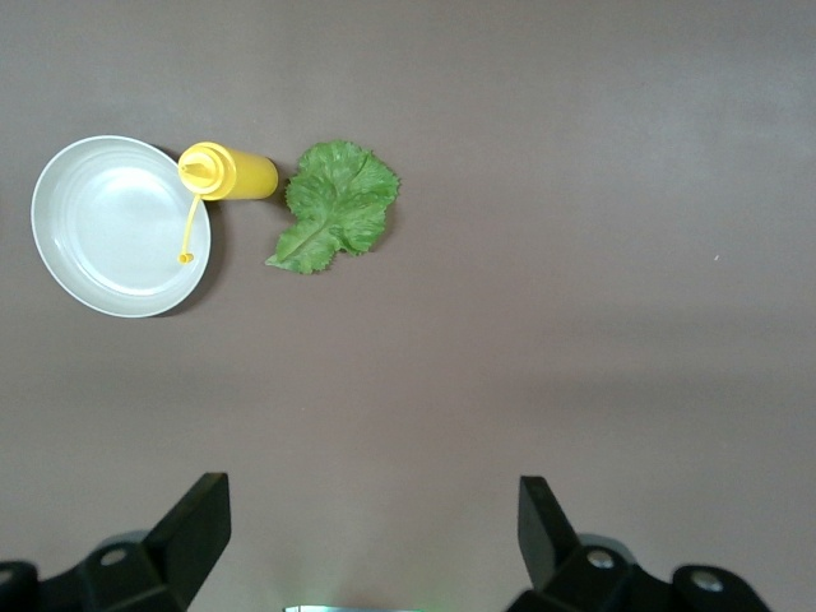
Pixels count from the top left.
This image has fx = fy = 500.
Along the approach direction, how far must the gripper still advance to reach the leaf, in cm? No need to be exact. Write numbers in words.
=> thirty-nine centimetres
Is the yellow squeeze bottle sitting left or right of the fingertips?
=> left
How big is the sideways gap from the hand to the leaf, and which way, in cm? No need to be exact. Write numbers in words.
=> six centimetres left
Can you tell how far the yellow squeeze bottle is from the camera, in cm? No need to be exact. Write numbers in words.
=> forty centimetres
